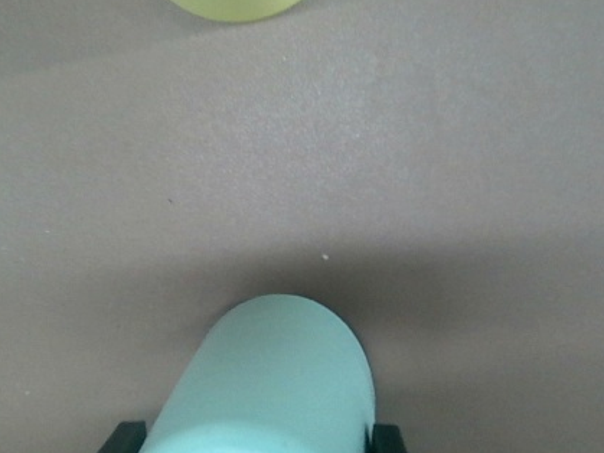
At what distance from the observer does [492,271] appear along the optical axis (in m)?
0.190

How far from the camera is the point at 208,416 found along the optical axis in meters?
0.125

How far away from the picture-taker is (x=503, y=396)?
0.192m

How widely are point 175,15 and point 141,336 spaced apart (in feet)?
0.378

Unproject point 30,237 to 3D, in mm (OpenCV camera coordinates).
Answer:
(-100, 4, 205)

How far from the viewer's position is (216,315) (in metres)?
0.200

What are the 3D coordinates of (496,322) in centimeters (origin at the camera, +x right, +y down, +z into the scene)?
(6.7, 3.3, 19.1)

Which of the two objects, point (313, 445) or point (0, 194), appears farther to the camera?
point (0, 194)

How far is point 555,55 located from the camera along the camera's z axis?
18.6cm

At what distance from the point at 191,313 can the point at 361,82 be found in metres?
0.101

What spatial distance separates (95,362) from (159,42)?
119mm

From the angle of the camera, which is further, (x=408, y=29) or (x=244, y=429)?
(x=408, y=29)

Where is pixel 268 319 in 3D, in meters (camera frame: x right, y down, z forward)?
(-0.011, 0.030, 0.180)

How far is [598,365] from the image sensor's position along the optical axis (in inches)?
7.42

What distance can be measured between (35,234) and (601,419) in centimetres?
21.2

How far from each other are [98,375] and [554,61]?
0.195 m

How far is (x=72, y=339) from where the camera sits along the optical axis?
0.674 ft

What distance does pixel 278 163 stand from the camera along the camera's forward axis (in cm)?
19.6

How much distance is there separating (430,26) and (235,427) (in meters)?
0.143

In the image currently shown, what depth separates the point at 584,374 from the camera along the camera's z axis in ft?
0.620
